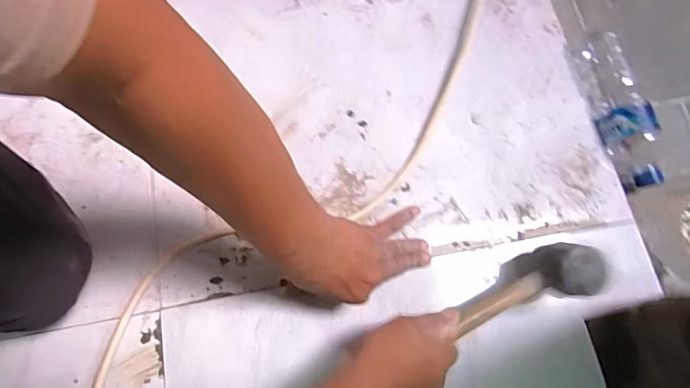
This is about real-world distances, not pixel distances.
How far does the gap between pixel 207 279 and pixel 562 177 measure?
1.543 ft

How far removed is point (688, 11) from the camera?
0.651 meters

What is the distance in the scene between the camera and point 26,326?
410 millimetres

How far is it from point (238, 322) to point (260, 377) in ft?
0.218

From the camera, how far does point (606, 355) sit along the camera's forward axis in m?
0.497

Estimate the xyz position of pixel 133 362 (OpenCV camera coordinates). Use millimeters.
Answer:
(-241, 192, 490)

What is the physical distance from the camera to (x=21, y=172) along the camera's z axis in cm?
42.5

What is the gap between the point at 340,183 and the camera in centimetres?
55.6

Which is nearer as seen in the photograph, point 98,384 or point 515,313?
point 98,384

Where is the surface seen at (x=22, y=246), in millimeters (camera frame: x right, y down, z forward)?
(-292, 47, 390)

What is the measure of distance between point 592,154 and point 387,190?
27.9cm

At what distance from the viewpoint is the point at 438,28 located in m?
0.620

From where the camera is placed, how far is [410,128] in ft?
1.906

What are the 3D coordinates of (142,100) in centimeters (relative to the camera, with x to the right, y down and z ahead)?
(-9.9, -4.6, 21.0)

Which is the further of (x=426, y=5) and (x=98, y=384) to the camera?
(x=426, y=5)

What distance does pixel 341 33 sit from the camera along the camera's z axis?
0.620 meters

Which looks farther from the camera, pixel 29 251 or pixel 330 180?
pixel 330 180

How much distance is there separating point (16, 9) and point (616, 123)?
61.9cm

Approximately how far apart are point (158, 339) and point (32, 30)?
16.78 inches

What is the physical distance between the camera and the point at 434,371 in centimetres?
40.9

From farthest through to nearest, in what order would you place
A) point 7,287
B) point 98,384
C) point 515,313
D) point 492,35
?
1. point 492,35
2. point 515,313
3. point 98,384
4. point 7,287

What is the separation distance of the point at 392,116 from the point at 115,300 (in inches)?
16.37

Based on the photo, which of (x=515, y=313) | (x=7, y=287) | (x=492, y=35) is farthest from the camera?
(x=492, y=35)
